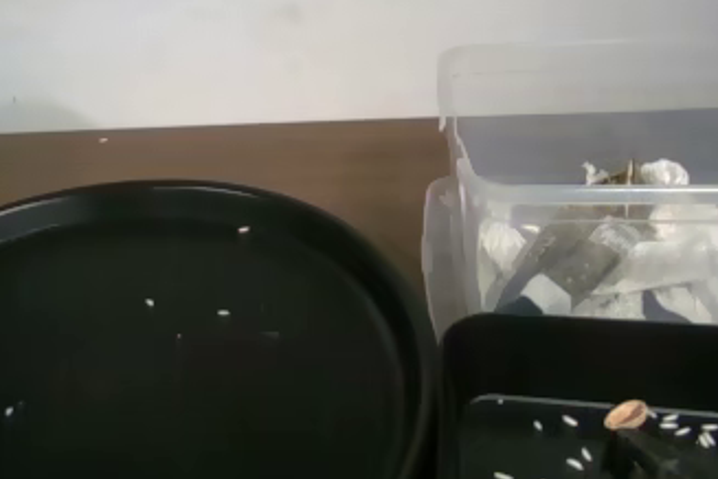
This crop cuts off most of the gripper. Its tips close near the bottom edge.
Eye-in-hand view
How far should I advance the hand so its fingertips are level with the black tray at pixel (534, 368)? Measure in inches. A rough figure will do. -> 7 inches
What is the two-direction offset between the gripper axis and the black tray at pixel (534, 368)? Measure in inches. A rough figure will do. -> right: 5 inches / down: 5 inches
